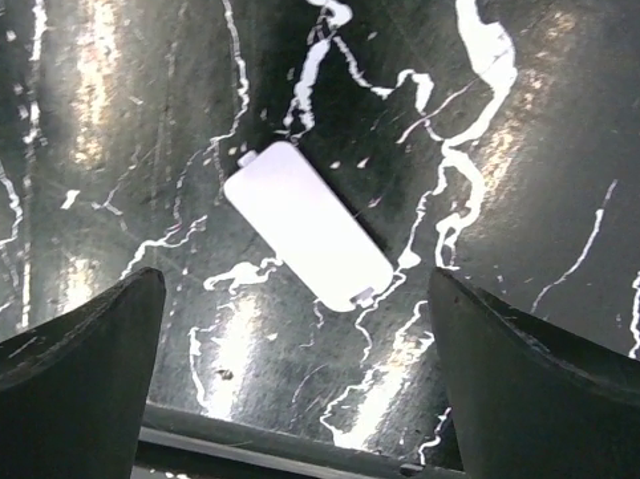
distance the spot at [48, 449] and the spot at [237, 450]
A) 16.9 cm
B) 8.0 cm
A) 16.9 cm
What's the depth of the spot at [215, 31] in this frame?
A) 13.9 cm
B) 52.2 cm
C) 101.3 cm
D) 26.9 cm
A) 13.9 cm
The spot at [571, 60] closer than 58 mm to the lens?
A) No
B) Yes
A) No
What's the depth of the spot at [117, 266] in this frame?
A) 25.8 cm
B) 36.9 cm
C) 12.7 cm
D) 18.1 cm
D) 18.1 cm
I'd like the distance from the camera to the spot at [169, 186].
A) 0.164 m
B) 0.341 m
A) 0.164 m
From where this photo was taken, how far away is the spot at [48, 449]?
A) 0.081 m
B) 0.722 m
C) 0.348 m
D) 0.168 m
A) 0.081 m
